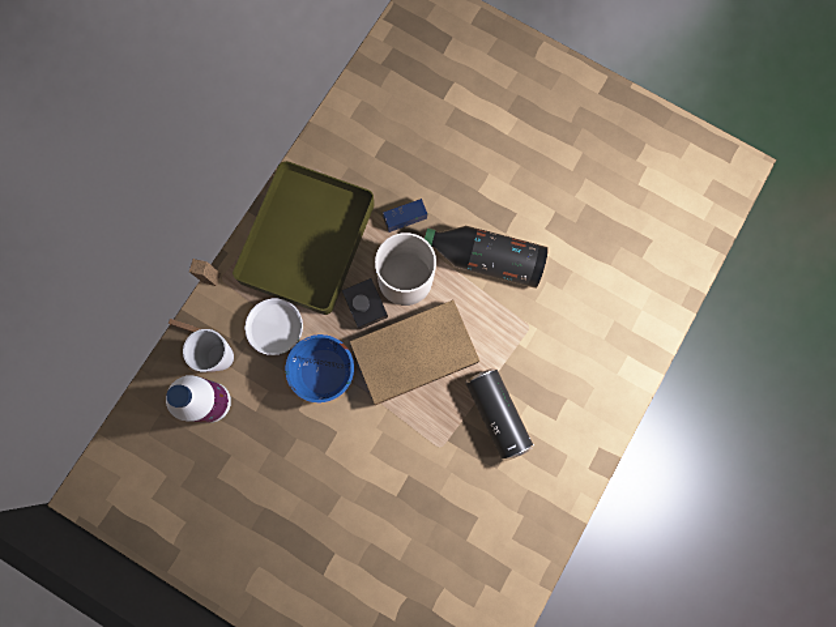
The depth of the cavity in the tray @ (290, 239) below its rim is 1.2 in.
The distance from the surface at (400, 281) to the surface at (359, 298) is 3.2 in.
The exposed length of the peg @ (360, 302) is 0.6 in.
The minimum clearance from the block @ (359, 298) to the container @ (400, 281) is 0.3 in.
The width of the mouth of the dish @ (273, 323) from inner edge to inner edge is 3.4 in.
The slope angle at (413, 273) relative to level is 0°.
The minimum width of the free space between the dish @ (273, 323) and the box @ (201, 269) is 3.0 in.
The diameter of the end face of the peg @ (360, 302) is 1.0 in.
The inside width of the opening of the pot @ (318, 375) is 3.7 in.
